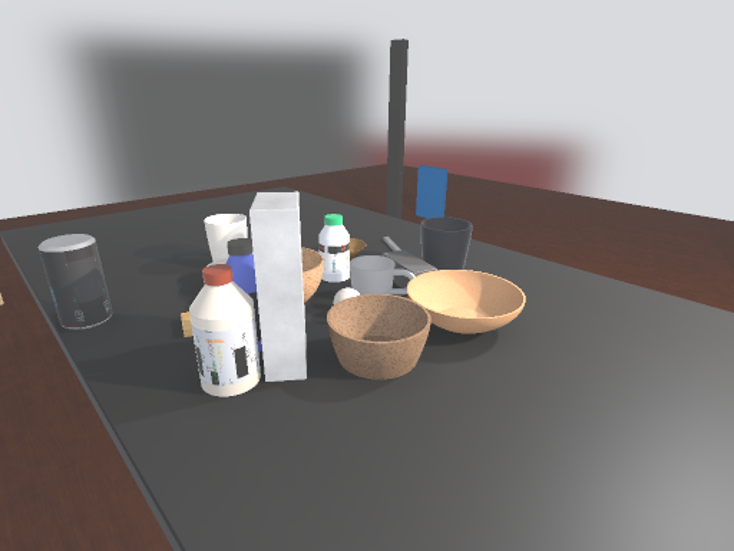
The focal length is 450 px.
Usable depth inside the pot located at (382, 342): 2.2 in
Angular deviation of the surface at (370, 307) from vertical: 11°
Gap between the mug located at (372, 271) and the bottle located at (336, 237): 1.8 in
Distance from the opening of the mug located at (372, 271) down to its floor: 2.1 in
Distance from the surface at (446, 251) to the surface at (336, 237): 7.4 in
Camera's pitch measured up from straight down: 67°
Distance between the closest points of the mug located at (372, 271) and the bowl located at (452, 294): 0.4 in
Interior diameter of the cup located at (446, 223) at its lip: 3.3 in
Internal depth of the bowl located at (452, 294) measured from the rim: 1.8 in
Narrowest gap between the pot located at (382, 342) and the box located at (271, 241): 1.1 in
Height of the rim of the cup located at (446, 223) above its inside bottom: 3.8 in
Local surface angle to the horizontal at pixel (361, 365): 74°
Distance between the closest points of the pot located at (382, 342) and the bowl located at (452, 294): 0.3 in
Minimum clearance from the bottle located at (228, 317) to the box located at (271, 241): 0.3 in
